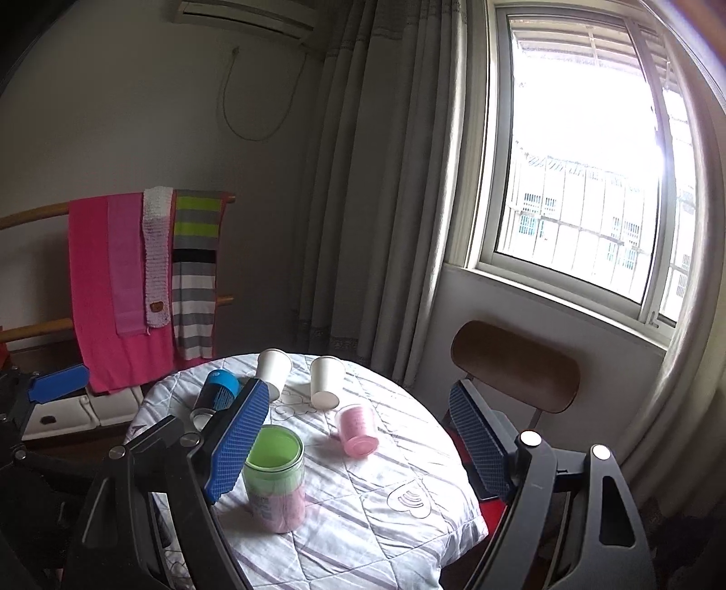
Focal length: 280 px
1. what's the real distance point (586, 324) to the blue can near (214, 395)
around 0.912 m
2. what's the real distance the wooden-backed chair near (513, 368) to the pink cup near (359, 429)
around 0.572 m
3. what's the real distance point (329, 403) to point (243, 253)
around 1.175 m
4. what's the real distance point (381, 291) to point (198, 161)
around 1.091 m
5. what's the real distance point (181, 365) to point (273, 504)
around 1.077 m
